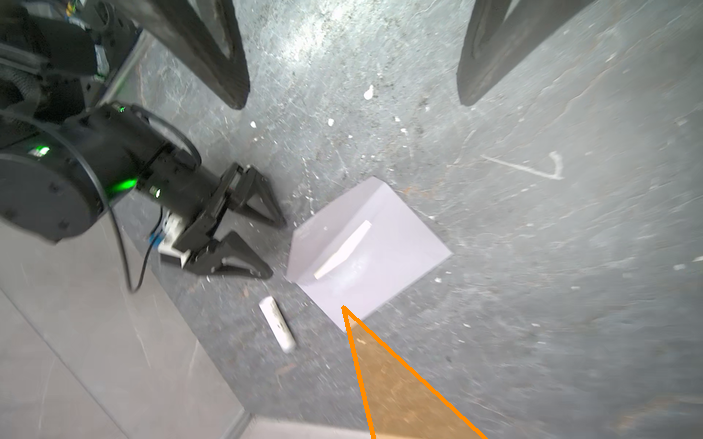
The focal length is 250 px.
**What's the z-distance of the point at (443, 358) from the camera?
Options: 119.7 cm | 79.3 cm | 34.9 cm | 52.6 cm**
34.9 cm

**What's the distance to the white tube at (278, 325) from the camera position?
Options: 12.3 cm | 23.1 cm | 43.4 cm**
43.4 cm

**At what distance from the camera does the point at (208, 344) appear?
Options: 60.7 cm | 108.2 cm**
60.7 cm

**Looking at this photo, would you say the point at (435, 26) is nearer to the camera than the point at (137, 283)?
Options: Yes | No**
Yes

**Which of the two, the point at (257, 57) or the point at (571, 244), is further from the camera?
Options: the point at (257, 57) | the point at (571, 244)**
the point at (257, 57)

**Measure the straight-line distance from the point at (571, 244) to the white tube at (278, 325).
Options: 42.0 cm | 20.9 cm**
42.0 cm

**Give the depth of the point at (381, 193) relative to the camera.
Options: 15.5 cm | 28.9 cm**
28.9 cm

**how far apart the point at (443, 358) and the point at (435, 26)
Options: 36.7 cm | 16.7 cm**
36.7 cm

